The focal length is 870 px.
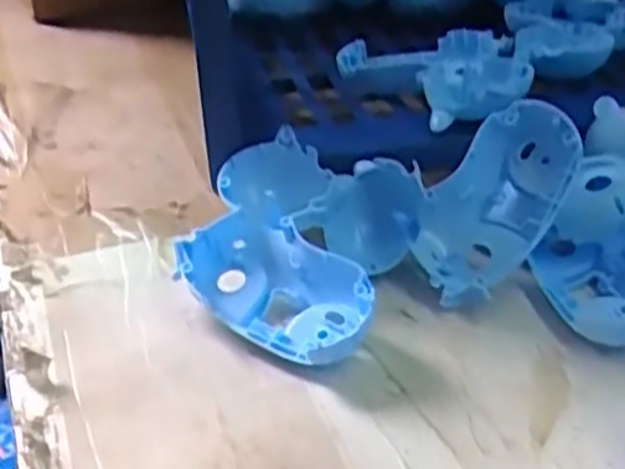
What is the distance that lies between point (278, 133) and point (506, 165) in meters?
0.141

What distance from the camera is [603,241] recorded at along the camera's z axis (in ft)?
1.728

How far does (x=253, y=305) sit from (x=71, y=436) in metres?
0.121

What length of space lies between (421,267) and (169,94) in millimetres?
298

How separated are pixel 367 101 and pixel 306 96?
62 millimetres

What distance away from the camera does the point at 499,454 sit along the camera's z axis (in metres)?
0.411

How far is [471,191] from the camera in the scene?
1.727ft

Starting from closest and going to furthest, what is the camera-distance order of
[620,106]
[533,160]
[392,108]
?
[533,160]
[620,106]
[392,108]

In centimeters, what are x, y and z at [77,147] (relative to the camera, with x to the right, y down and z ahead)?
(-18.5, -6.9, 68.4)

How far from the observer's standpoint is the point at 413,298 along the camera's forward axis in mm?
522

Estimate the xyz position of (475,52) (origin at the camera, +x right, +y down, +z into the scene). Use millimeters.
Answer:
(122, -136, 648)

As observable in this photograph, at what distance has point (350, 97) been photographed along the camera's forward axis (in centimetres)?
67.1

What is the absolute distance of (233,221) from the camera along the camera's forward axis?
0.512 m

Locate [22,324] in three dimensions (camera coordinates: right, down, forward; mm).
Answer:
(-163, 51, 490)

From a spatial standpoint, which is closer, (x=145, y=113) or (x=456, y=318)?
(x=456, y=318)

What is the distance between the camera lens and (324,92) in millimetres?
733

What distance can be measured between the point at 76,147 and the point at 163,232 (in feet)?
0.460

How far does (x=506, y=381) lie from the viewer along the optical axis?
0.452 metres

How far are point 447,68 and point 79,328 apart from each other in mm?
323

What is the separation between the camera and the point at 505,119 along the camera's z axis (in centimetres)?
51.7

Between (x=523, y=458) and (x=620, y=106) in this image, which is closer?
(x=523, y=458)

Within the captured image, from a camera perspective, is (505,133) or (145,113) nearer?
(505,133)

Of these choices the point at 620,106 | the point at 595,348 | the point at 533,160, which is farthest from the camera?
the point at 620,106
